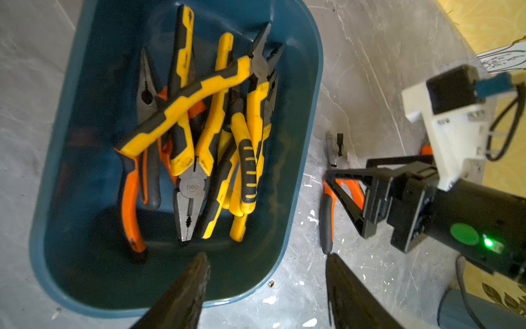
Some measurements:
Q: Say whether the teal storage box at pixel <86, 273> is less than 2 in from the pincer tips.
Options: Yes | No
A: No
